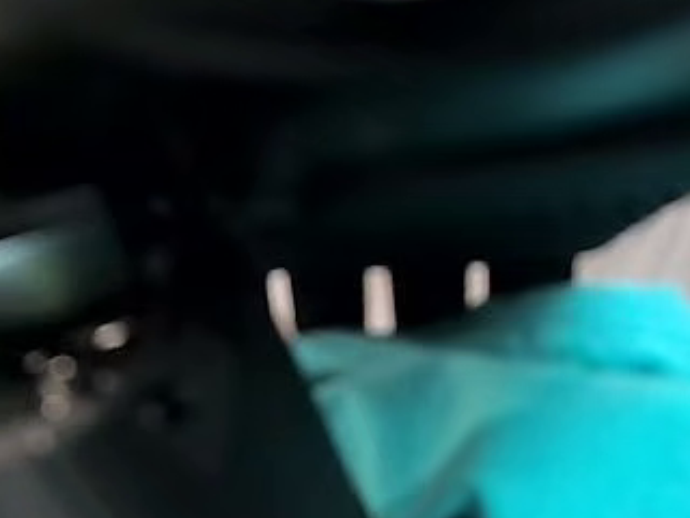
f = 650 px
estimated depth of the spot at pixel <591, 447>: 9.0 centimeters
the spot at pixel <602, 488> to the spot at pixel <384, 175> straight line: 5.6 centimeters
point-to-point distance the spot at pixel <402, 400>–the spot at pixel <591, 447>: 2.9 centimeters
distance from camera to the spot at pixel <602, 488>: 8.7 centimeters
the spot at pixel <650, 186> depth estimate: 6.9 centimeters
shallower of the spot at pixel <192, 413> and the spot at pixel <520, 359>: the spot at pixel <192, 413>
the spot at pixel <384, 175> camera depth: 6.7 centimeters
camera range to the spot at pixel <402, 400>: 9.9 centimeters
